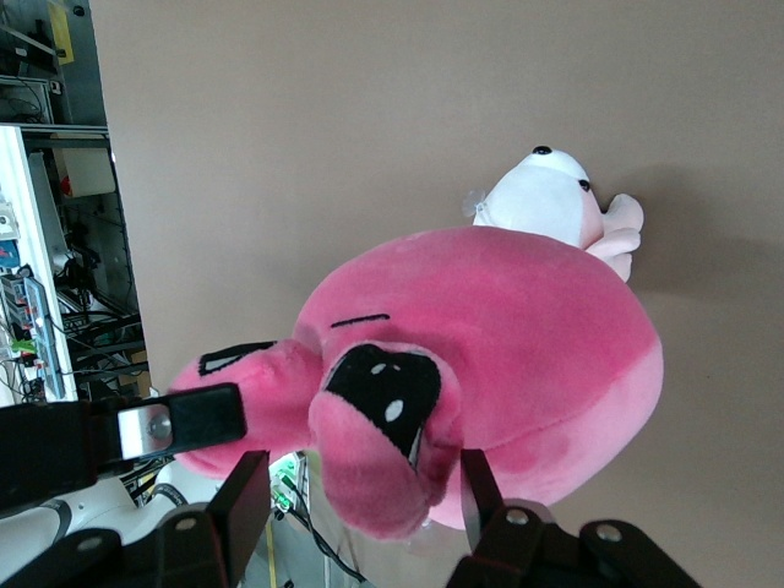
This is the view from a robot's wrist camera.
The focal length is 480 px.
Input: Advance the TCP 4 centimetres along its approach direction: would it remain short of the toy at pixel (499,342)?
Output: No
Input: How much do I need to move up or down, in my own frame, to center the gripper on the toy at pixel (499,342)?
Output: Up: 3.9 centimetres
Input: Relative to where the hand is now, is the toy at pixel (499,342) left or right?
Output: Right
